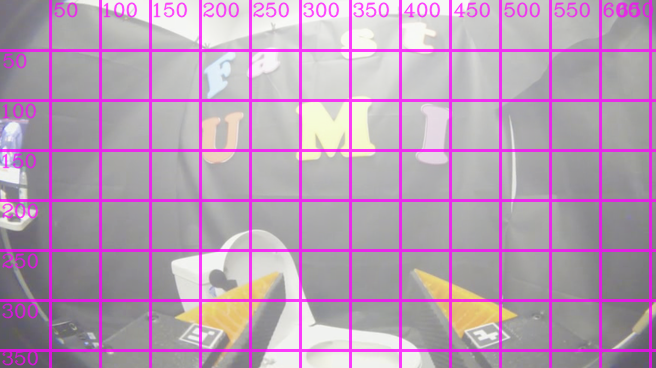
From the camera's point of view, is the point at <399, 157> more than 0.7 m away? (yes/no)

yes

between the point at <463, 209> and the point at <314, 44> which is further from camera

The more distant is the point at <314, 44>.

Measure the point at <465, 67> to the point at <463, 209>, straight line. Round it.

The distance is about 0.85 m.

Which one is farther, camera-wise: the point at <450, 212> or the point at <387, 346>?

The point at <450, 212>, by depth.

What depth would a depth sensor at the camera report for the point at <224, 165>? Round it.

It's roughly 1.38 m from the lens.

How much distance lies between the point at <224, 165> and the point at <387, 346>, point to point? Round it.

~1.34 m

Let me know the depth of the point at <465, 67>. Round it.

Looks like 0.98 m.

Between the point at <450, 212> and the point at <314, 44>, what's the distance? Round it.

It's about 1.33 m.

